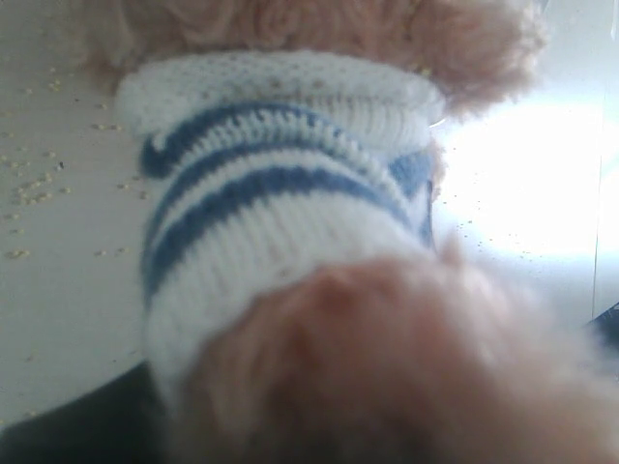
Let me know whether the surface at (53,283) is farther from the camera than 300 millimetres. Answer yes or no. no
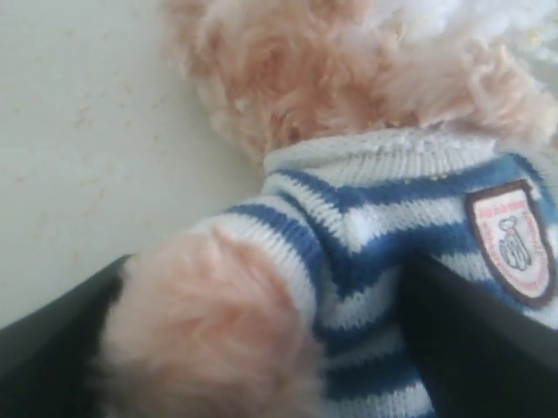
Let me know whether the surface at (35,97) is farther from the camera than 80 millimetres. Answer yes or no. yes
